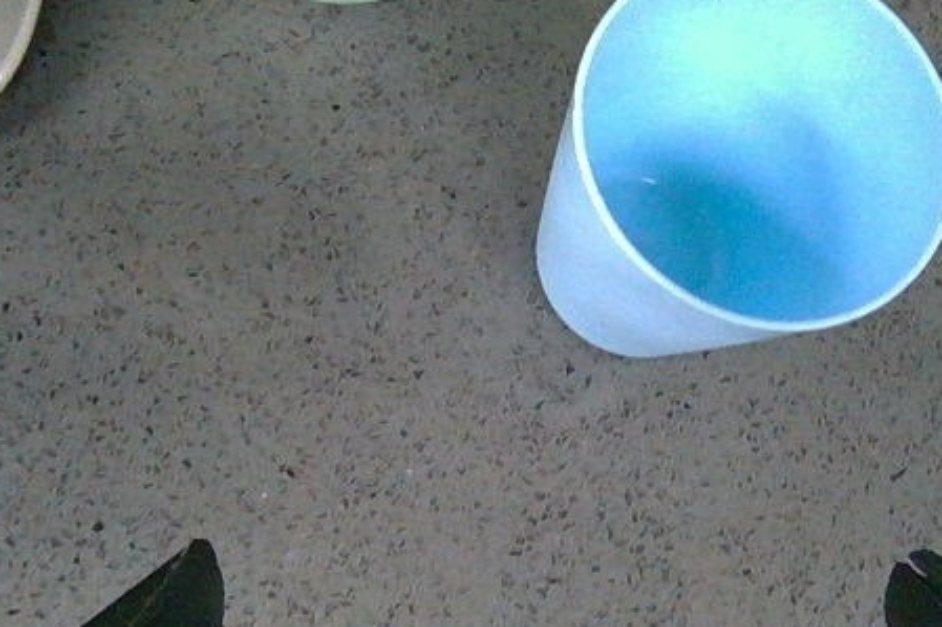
fingertip plane to the cup at (756,173): 13 centimetres
end effector lateral offset to the cup at (756,173): right by 6 centimetres
